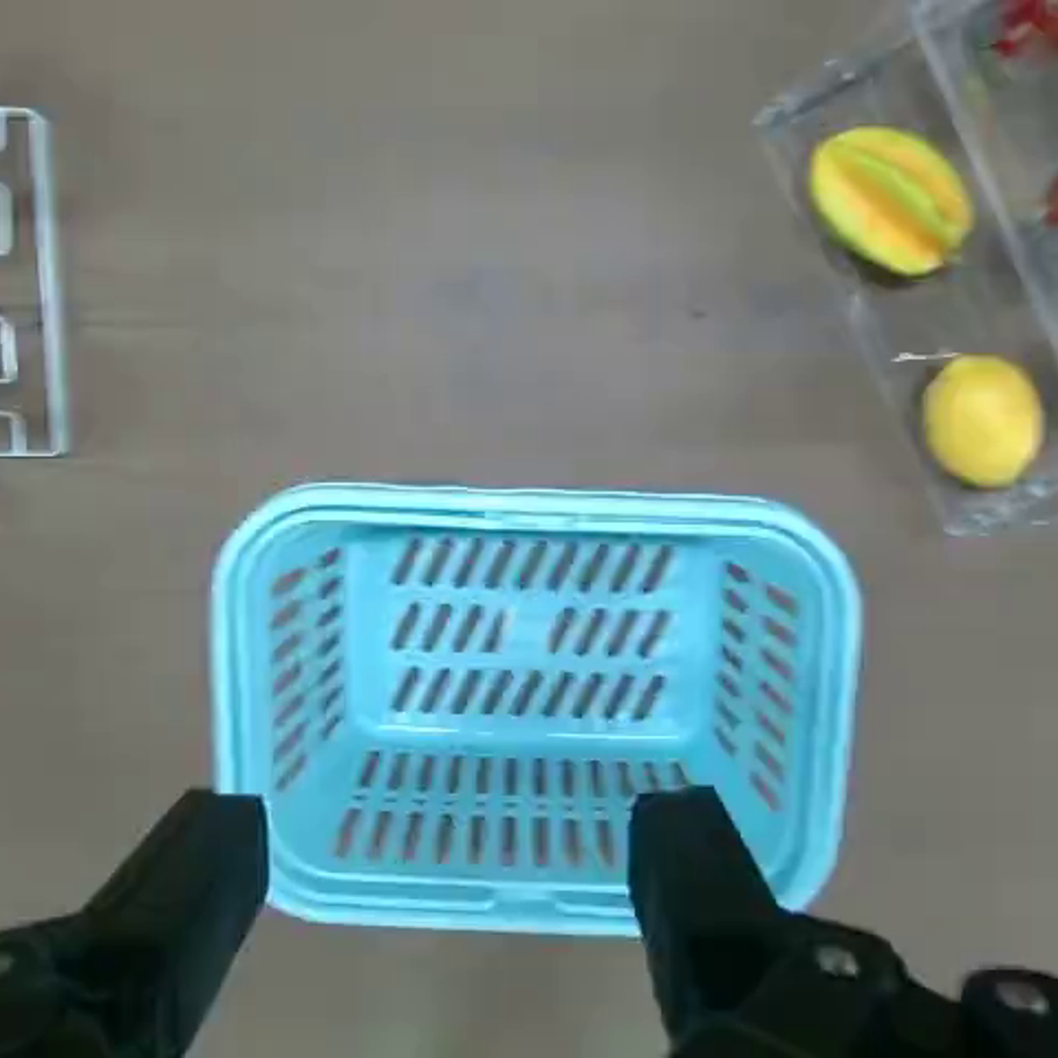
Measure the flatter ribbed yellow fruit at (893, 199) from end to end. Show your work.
Real size ≈ 10.3 cm
Opposite edges: (823, 143), (955, 249)
Size in the image = √((955 − 823)² + (249 − 143)²) = 169 px
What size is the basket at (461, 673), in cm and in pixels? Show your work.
Real size ≈ 32.2 cm
Opposite edges: (216, 701), (850, 722)
Size in the image = √((850 − 216)² + (722 − 701)²) = 634 px
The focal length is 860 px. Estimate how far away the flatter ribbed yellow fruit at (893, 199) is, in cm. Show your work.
Distance from the camera = focal length × real size ÷ size in the image = 860 × 10.3 ÷ 169 = 52.4 cm
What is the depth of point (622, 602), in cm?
60.3
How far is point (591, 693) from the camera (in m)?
0.614
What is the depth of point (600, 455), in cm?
58.9
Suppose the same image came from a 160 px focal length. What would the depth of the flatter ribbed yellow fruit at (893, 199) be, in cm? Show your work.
Distance from the camera = focal length × real size ÷ size in the image = 160 × 10.3 ÷ 169 = 9.8 cm
